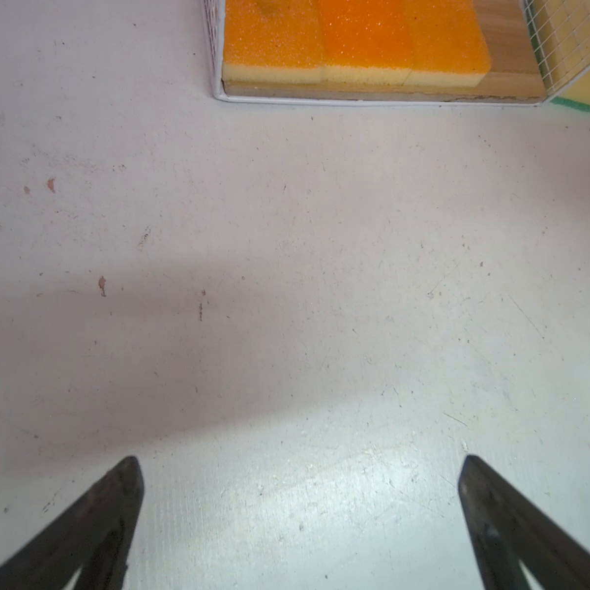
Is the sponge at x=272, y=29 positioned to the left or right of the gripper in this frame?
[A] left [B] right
[A] left
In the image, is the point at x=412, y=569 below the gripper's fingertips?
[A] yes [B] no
[A] yes
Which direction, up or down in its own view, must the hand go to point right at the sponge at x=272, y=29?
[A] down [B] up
[B] up
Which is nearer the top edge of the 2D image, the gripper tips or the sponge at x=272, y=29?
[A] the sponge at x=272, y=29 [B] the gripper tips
[A] the sponge at x=272, y=29
